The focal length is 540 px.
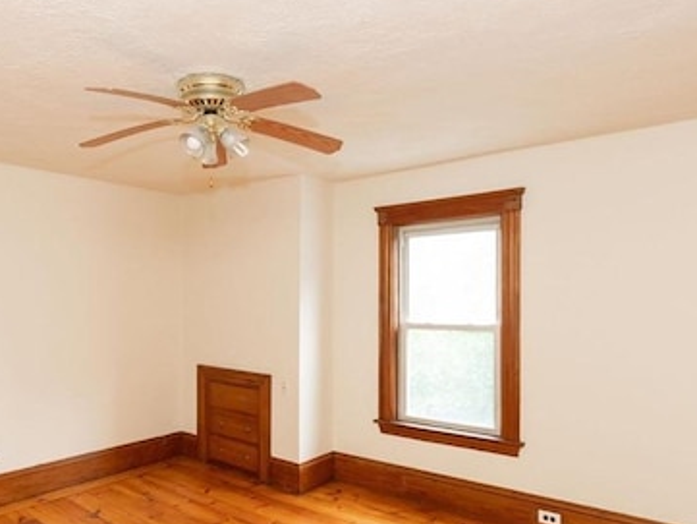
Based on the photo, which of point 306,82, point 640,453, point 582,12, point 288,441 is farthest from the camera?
point 288,441

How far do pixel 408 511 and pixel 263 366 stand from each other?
1541 mm

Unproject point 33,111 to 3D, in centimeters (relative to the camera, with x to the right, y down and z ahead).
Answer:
(-163, -78, 265)

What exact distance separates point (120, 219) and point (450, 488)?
3382 mm

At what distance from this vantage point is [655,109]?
3.12 m

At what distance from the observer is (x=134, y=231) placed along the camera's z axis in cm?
458

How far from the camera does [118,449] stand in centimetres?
429

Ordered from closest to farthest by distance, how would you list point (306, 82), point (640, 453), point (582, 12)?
point (582, 12)
point (306, 82)
point (640, 453)

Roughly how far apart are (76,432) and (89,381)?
0.41 metres

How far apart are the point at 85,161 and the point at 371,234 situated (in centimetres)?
222

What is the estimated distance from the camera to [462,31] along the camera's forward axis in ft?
6.94

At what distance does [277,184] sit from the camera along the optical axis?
4.41 m

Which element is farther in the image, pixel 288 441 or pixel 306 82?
pixel 288 441

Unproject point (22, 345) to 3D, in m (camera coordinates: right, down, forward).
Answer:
(-2.44, 0.62, 3.69)

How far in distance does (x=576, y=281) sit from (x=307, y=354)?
193cm

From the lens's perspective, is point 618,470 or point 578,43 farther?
point 618,470

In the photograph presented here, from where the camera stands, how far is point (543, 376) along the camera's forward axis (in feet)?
12.0

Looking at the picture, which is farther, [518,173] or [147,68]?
[518,173]

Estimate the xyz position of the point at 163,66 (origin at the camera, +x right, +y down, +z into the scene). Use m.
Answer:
(-0.77, -0.80, 2.21)

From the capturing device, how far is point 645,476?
332 cm

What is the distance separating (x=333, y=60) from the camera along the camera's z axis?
228cm

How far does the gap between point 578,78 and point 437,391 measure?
7.67 ft

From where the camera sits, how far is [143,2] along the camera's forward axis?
68.8 inches
